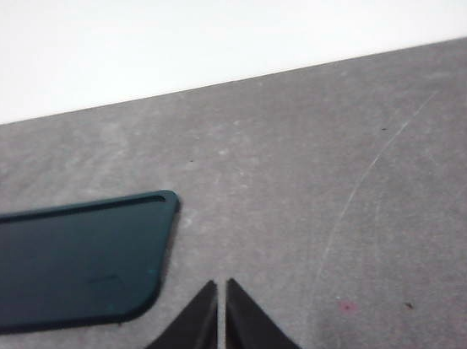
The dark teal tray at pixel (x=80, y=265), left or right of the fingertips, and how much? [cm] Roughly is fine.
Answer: left by 12 centimetres
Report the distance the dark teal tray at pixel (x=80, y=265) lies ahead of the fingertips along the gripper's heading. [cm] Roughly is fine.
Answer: 19 centimetres
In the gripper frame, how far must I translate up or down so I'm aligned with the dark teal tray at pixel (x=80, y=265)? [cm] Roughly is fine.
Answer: down by 10 centimetres
